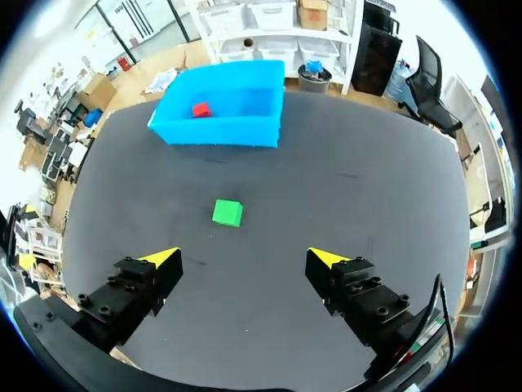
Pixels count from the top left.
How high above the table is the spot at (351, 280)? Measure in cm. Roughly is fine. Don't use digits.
Fifteen centimetres.
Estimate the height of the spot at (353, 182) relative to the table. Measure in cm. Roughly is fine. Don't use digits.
Zero centimetres.
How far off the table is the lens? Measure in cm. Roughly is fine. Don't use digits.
Twenty-three centimetres.
